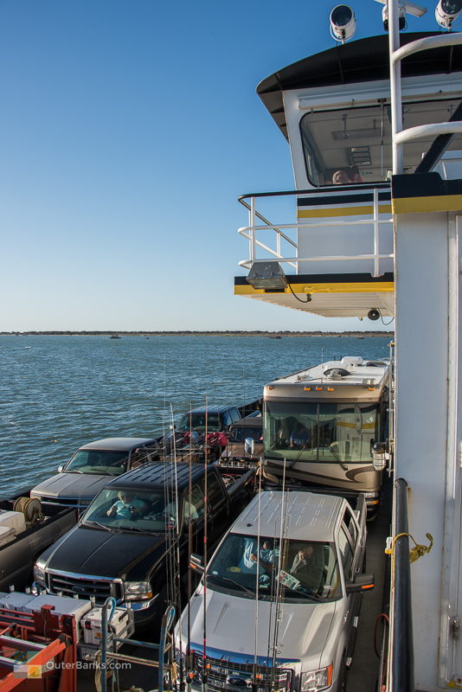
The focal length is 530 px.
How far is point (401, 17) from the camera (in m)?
5.527
